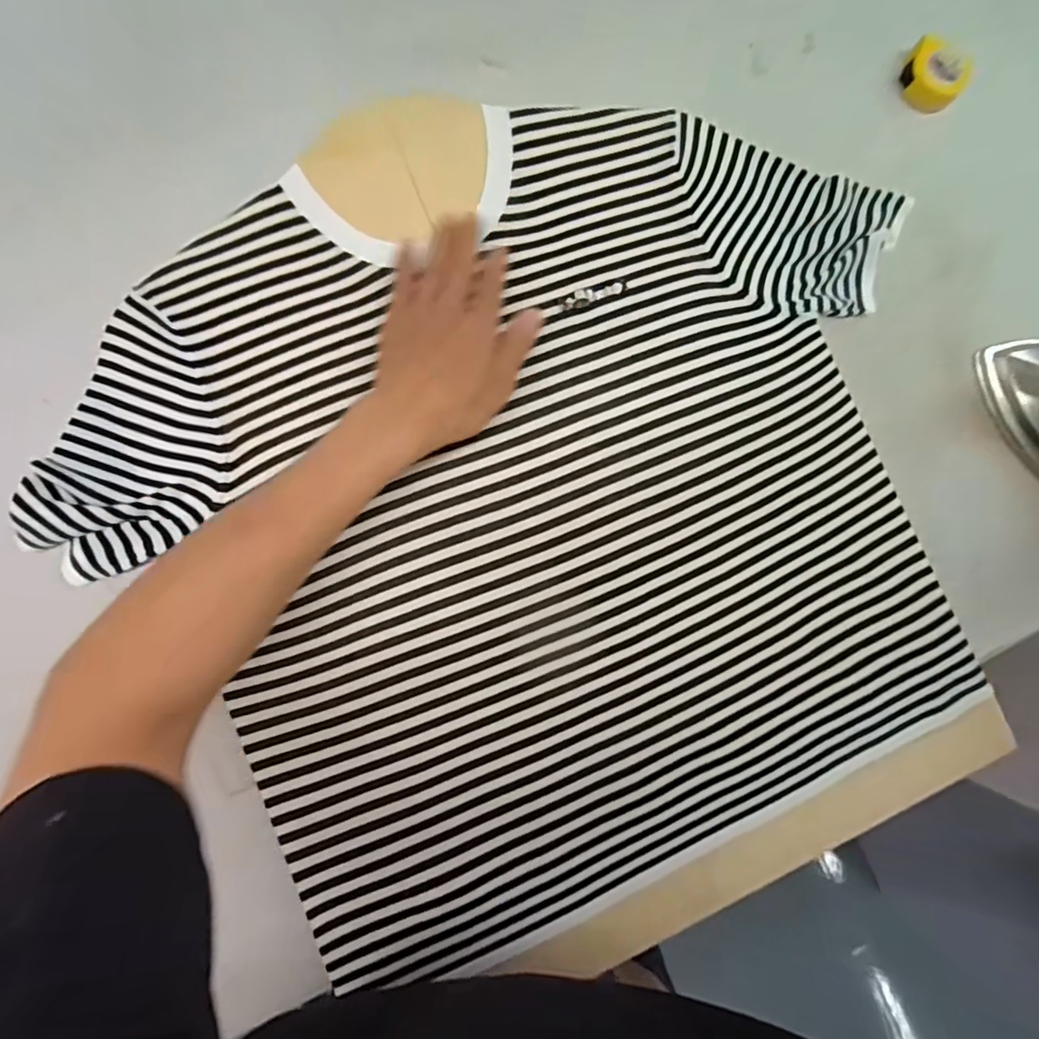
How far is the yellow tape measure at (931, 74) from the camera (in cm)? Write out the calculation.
Edges: (953, 49), (910, 108)
Actual size ≈ 6.4 cm
Size in the image = sqrt((953 - 910)^2 + (108 - 49)^2) = 73 px
Focal length ≈ 540 px
Depth = focal length * actual size / size in the image = 540 * 6.4 / 73 = 47.3 cm
